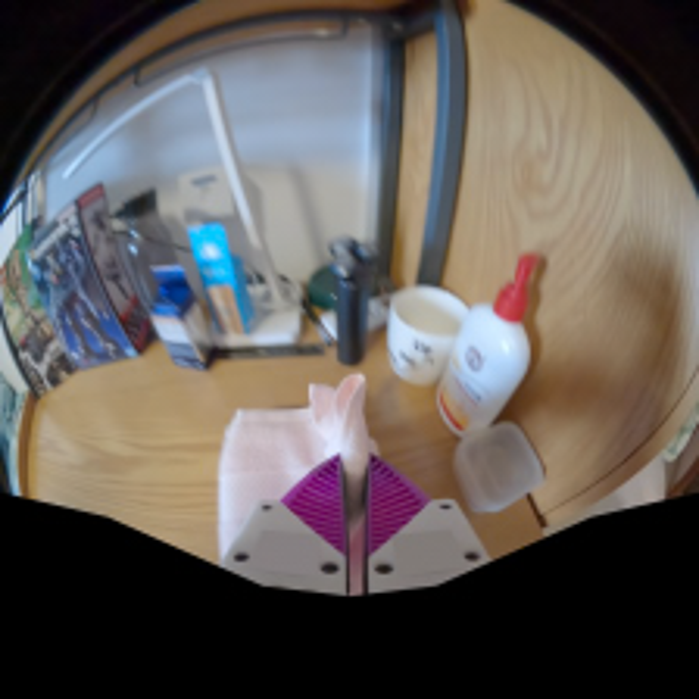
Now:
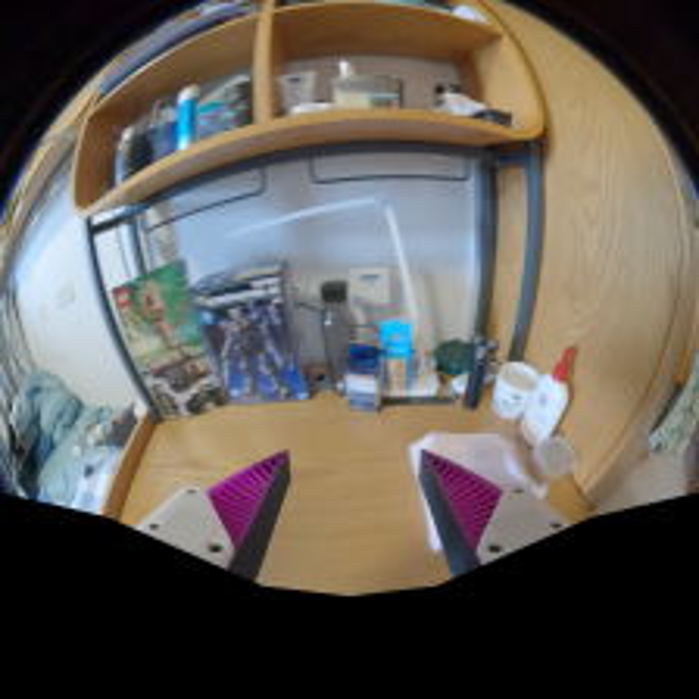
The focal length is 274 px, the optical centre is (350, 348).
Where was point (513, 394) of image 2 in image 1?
[417, 343]
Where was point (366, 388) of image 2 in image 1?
[178, 336]
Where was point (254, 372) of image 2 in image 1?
[79, 328]
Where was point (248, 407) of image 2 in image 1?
[90, 372]
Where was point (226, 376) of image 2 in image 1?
[62, 337]
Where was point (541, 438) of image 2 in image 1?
[474, 426]
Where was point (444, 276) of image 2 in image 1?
[324, 173]
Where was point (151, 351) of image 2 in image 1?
[16, 322]
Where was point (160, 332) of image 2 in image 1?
[19, 300]
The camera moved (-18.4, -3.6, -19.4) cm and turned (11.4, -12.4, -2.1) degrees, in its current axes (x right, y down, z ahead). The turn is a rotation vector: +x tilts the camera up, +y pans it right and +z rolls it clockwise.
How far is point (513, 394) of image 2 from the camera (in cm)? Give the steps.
In image 1: (417, 343)
Lens distortion: too large to triangulate
Depth by eye ~ 45.3 cm
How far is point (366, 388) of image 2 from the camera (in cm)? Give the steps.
In image 1: (178, 336)
Lens distortion: too large to triangulate
Depth by eye ~ 53.6 cm
